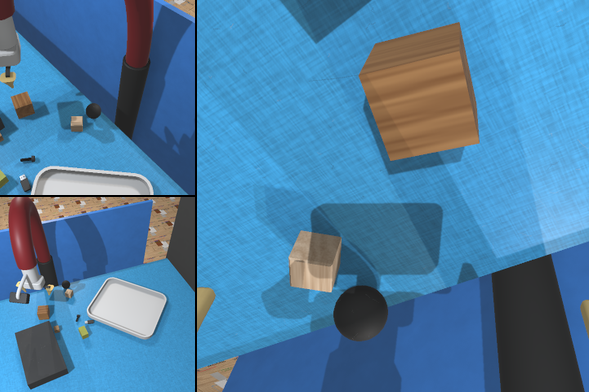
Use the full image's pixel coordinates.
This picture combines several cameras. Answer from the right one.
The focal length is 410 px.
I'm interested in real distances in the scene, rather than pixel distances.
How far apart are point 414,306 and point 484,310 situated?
0.148 m

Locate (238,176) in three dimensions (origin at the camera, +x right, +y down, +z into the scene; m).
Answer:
(-0.103, -0.013, 0.292)

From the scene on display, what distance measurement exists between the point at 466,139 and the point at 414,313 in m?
0.586

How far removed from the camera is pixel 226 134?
0.894 ft

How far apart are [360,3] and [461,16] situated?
52mm

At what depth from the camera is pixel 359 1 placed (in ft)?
0.697

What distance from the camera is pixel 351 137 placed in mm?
262

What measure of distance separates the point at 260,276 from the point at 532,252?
0.221m

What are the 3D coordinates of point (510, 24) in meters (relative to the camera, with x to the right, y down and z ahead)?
(0.060, -0.088, 0.208)

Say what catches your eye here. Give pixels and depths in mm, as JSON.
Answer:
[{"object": "block", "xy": [422, 92], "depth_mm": 188}, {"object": "ball", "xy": [360, 313], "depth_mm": 313}, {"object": "cube", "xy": [314, 261], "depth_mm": 292}]

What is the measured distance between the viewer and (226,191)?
302mm

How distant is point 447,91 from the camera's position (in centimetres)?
18.6

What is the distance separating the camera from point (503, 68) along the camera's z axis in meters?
0.222

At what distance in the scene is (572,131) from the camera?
238mm

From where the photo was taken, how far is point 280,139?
27.0 centimetres
